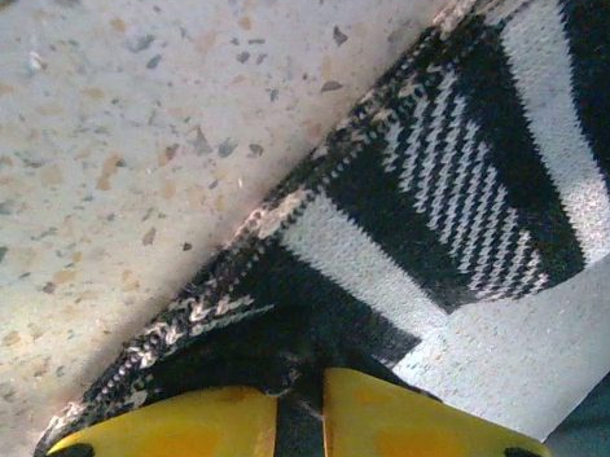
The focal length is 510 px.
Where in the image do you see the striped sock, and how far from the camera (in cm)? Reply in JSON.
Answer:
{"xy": [485, 197], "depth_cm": 9.8}

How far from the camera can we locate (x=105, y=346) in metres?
0.08

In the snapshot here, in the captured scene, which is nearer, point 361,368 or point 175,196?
point 175,196

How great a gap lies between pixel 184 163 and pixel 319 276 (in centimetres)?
3.3

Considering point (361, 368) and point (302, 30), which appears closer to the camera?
point (302, 30)

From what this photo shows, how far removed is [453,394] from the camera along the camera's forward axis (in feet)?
0.75

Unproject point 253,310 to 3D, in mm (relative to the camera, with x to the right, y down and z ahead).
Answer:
(-9, 14, 84)

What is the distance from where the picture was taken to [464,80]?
0.08 meters

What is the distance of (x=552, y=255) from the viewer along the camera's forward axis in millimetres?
121

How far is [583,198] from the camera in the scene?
11.3cm

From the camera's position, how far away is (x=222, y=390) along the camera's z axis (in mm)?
80

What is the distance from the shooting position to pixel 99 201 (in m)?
0.06

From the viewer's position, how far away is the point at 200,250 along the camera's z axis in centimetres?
7.9

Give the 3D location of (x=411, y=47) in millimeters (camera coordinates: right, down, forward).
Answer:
(17, -29, 79)

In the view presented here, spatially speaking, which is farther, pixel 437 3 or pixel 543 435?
pixel 543 435

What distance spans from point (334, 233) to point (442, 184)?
22 millimetres

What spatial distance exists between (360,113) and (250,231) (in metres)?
0.03

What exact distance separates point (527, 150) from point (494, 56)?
0.081ft
